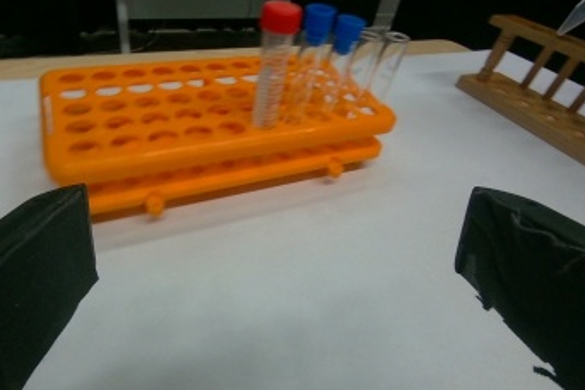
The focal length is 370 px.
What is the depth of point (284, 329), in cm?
19.2
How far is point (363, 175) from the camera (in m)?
0.300
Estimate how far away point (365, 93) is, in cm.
26.8
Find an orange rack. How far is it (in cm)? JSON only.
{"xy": [153, 137], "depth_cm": 23.2}
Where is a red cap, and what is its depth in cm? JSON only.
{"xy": [281, 19], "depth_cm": 19.7}
